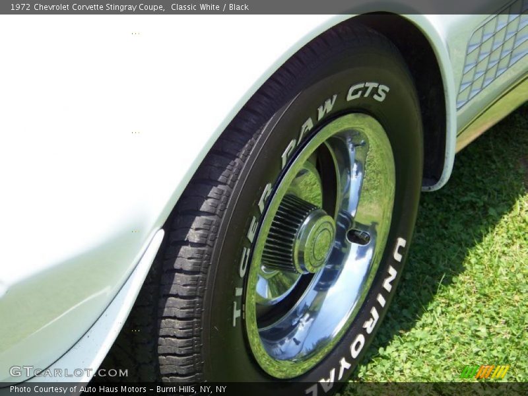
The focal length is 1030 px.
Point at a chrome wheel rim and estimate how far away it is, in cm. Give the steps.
Location: (319, 244)
Edges: (273, 375), (366, 115)
Apparent size = √((366 − 273)² + (375 − 115)²) = 276 px
Physical size ≈ 44.0 cm
Depth = focal length × physical size / apparent size = 1030 × 44.0 / 276 = 164.2 cm
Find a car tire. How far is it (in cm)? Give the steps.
Location: (288, 228)
Edges: (198, 381), (393, 45)
Apparent size = √((393 − 198)² + (381 − 45)²) = 388 px
Physical size ≈ 55.0 cm
Depth = focal length × physical size / apparent size = 1030 × 55.0 / 388 = 146.0 cm
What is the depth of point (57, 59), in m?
1.209
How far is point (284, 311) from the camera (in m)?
1.678
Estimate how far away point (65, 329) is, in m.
1.248
